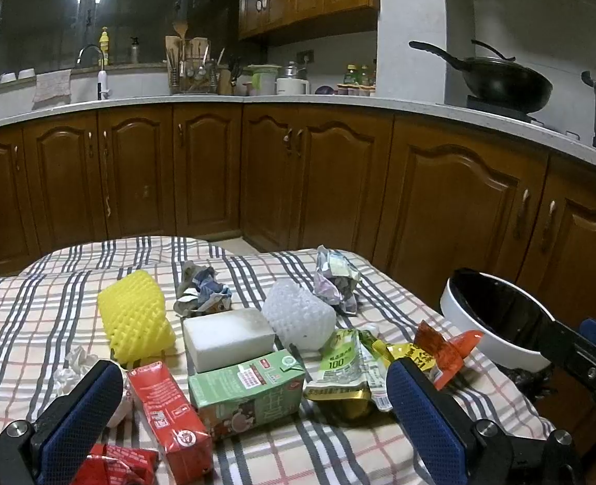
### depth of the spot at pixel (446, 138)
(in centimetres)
72.2 centimetres

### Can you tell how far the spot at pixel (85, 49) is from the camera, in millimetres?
1297 millimetres

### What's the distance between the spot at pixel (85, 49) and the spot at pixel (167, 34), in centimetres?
55.2 centimetres

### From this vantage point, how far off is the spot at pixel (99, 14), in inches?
52.5 inches

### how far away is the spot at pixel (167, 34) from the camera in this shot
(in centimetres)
163.7 centimetres

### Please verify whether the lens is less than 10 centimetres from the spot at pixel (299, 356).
No

